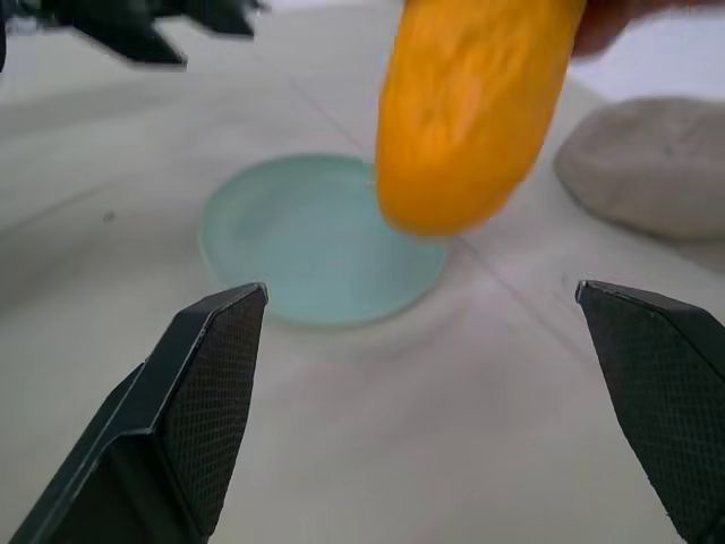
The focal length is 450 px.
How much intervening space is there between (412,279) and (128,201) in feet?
0.81

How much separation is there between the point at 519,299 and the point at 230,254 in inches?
8.97

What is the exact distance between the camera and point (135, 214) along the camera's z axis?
364 millimetres

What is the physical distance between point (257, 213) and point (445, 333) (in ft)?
0.59

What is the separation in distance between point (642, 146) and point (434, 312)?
0.32 m

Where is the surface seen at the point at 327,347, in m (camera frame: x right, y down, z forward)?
(-0.019, 0.051, 0.299)

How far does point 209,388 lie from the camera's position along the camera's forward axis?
0.07 m

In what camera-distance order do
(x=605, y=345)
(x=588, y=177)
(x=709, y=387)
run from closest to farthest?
(x=709, y=387) → (x=605, y=345) → (x=588, y=177)

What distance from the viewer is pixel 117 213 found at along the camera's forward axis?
1.189ft

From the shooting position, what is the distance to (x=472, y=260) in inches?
14.72

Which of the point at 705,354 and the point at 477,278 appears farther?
the point at 477,278

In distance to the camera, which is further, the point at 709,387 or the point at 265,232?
the point at 265,232

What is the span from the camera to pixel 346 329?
0.31m

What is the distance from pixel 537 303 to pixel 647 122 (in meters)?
0.29

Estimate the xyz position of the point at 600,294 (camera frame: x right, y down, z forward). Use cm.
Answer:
(5.2, 0.5, 9.5)

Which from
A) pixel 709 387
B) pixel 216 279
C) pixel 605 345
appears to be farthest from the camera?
pixel 216 279

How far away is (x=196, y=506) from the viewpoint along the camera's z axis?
6.5cm

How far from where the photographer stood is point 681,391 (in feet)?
0.23

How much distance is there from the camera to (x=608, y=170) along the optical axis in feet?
1.38

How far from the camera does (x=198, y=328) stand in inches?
2.83

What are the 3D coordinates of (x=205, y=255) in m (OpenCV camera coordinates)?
(-0.111, -0.012, 0.329)

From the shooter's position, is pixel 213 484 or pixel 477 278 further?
pixel 477 278
